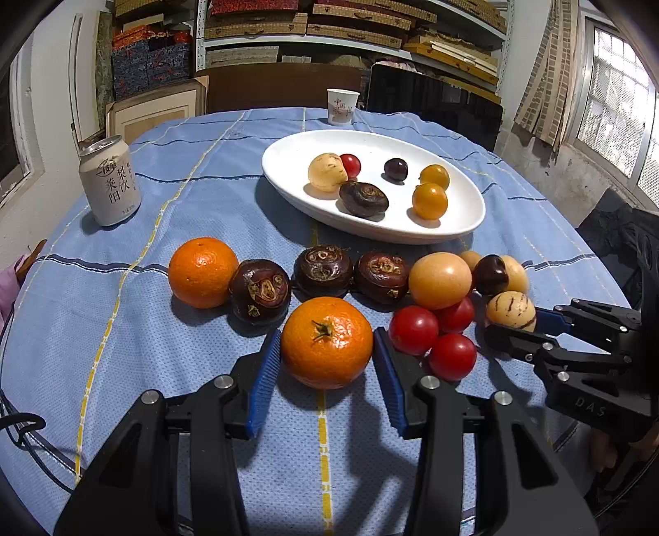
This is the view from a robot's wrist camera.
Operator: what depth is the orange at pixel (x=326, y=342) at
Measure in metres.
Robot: 0.10 m
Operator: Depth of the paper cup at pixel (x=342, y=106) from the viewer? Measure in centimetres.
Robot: 46 cm
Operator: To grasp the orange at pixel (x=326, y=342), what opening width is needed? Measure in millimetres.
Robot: 42 mm
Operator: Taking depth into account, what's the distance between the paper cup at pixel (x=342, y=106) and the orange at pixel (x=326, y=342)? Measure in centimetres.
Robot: 53 cm
